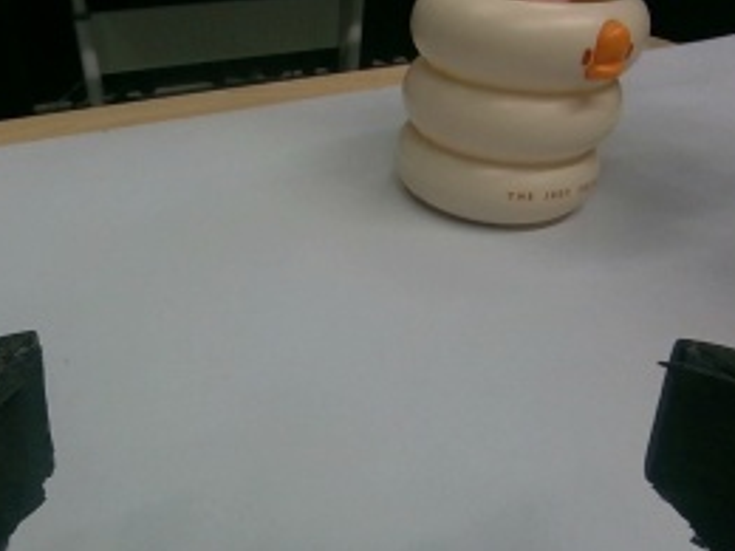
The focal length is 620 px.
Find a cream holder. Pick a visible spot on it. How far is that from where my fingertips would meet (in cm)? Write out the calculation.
Where the fingertips would meet: pixel (343, 377), depth: about 11.4 cm
Cream holder: pixel (510, 83), depth: about 25.7 cm
Ahead = object depth - fingertip depth = 25.7 - 11.4 = 14.3 cm
Right of the fingertips: about 8.2 cm
Down from the fingertips: about -11.4 cm
Straight-line distance = sqrt(ahead^2 + right^2 + down^2) = sqrt(14.3^2 + 8.2^2 + (-11.4)^2) = 20.0 cm
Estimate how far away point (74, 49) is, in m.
1.597
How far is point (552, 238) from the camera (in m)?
0.296
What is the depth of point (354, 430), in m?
0.203
